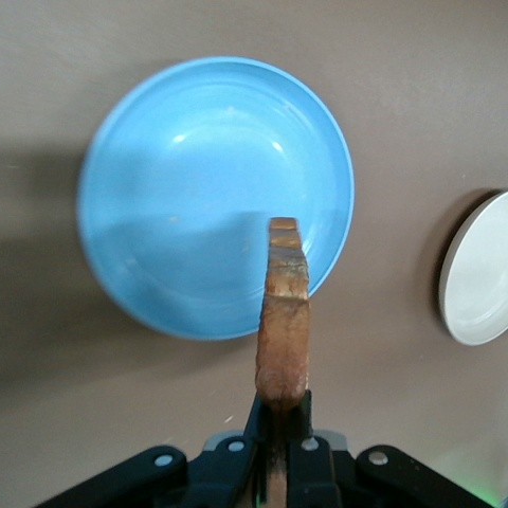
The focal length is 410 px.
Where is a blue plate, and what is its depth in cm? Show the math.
Position in the image: (221, 145)
Endpoints: (96, 274), (332, 118)
Size in the image = √((332 − 96)² + (274 − 118)²) = 283 px
Actual size ≈ 20.0 cm
Distance = focal length × actual size ÷ size in the image = 410 × 20.0 ÷ 283 = 29.0 cm
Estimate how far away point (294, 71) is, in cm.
30.9
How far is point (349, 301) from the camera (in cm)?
41.5
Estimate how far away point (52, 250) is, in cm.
26.1
